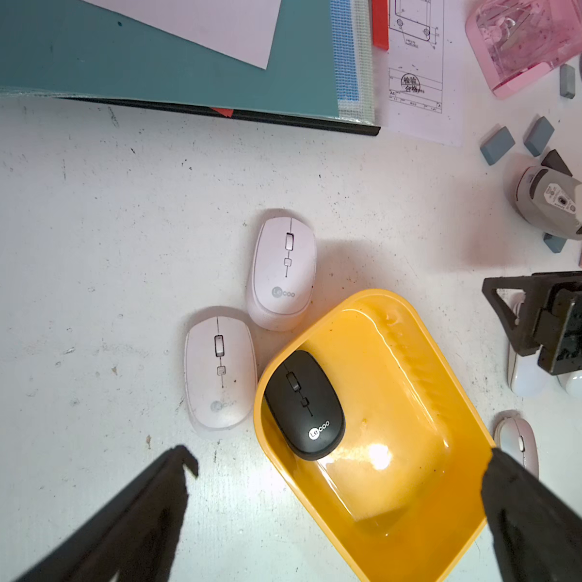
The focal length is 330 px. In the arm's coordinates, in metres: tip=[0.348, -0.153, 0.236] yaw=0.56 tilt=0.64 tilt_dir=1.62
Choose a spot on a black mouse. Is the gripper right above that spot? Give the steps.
Black mouse: pixel (304, 403)
Where the gripper would land: (254, 365)
Error right in the image ~ 0.046 m
Error up in the image ~ -0.035 m
Image right, in the arm's axes = (cos(yaw), sin(yaw)) = (cos(0.56), sin(0.56)) = (0.847, 0.531)
Image up, in the arm's axes = (-sin(yaw), cos(yaw)) = (-0.531, 0.847)
Move = error right * image right + error up * image up = 0.046 * (0.847, 0.531) + (-0.035) * (-0.531, 0.847) = (0.058, -0.005) m
New position = tip + move = (0.348, -0.153) + (0.058, -0.005) = (0.406, -0.158) m
Length of the move = sqrt(0.058**2 + (-0.005)**2) = 0.058 m
Lined up (within 0.02 m)? 0.058 >= 0.02, so no
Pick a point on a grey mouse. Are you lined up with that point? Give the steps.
Grey mouse: pixel (546, 202)
Where the gripper would land: (254, 365)
Error right in the image ~ 0.339 m
Error up in the image ~ 0.168 m
Image right, in the arm's axes = (cos(yaw), sin(yaw)) = (cos(0.56), sin(0.56)) = (0.847, 0.531)
Image up, in the arm's axes = (-sin(yaw), cos(yaw)) = (-0.531, 0.847)
Move = error right * image right + error up * image up = 0.339 * (0.847, 0.531) + 0.168 * (-0.531, 0.847) = (0.198, 0.322) m
New position = tip + move = (0.348, -0.153) + (0.198, 0.322) = (0.546, 0.169) m
Length of the move = sqrt(0.198**2 + 0.322**2) = 0.378 m
Lined up (within 0.02 m)? 0.378 >= 0.02, so no
